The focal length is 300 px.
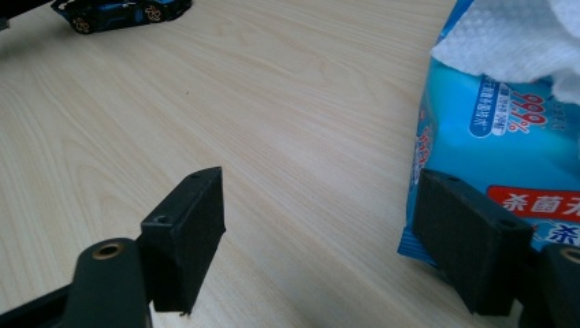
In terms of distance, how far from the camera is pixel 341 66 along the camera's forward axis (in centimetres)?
23.1

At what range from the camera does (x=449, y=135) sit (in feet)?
0.324

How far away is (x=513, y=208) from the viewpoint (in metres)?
0.095

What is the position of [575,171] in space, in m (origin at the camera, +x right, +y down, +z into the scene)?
(0.082, 0.002, 0.085)

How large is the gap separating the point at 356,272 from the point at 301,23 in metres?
0.238

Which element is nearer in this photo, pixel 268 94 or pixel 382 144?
pixel 382 144

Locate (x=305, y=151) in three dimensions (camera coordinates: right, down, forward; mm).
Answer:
(10, -8, 183)

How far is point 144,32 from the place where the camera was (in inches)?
13.05

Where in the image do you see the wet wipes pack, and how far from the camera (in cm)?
(506, 144), 9.1 cm

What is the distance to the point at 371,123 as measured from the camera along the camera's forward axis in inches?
7.40

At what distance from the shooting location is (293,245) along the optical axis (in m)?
0.146

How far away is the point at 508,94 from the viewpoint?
103mm

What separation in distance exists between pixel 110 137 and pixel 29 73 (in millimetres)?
187

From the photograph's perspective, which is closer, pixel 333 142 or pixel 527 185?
pixel 527 185

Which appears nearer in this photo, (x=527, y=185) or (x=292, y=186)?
(x=527, y=185)

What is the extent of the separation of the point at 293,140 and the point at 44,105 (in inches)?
9.48

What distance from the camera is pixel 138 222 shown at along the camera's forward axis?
17.0 cm

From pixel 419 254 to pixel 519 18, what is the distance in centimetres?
9.6
